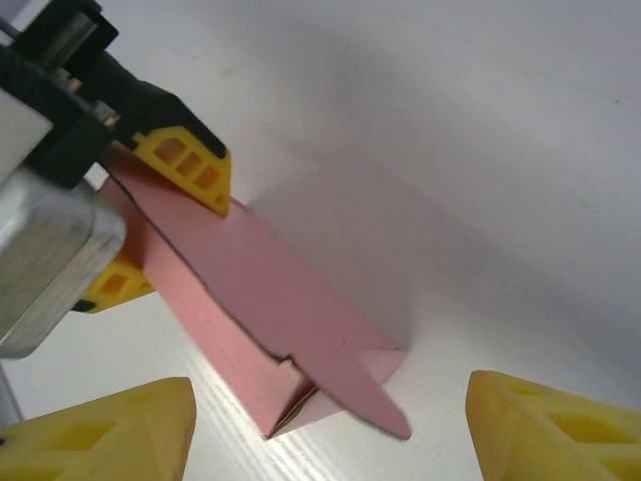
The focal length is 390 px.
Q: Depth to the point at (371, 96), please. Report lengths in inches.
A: about 10.8 inches
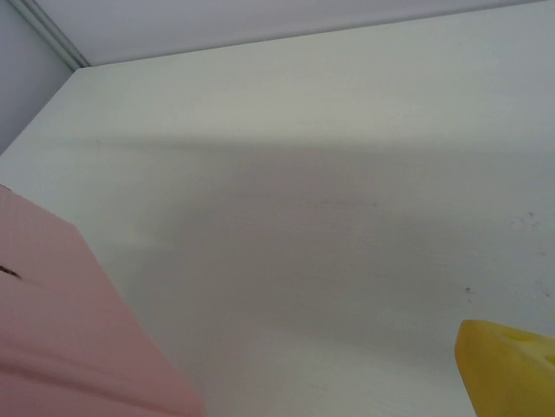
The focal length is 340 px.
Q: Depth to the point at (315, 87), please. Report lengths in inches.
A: about 15.4 inches
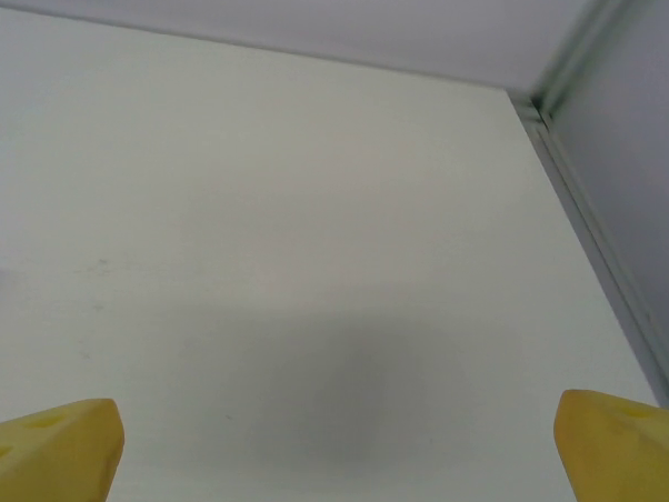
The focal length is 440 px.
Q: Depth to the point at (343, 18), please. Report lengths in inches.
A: about 16.0 inches
